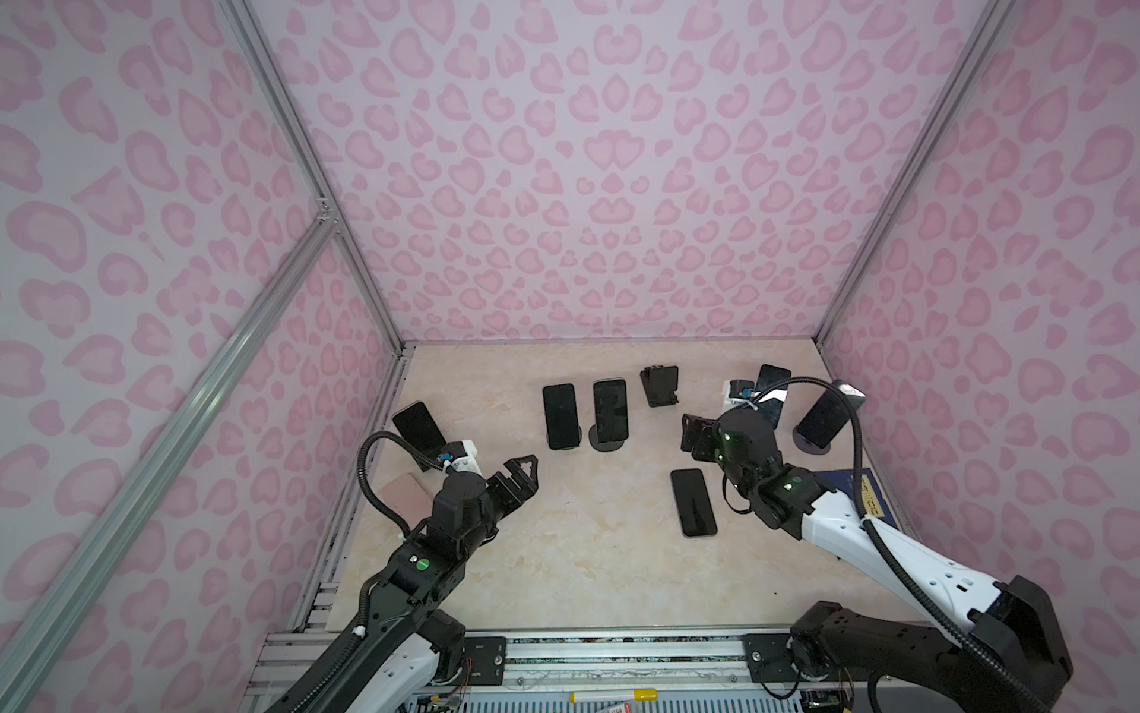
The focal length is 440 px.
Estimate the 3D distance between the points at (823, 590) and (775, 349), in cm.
62.3
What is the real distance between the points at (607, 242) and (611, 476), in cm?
53.8
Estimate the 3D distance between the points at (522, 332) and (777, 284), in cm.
68.6
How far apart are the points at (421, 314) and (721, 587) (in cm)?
96.0
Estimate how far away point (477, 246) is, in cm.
103.7
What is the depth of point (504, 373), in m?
1.161
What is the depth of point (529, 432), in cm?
104.9
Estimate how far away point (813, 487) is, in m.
0.577
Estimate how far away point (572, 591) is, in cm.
82.3
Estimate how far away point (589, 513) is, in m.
0.918
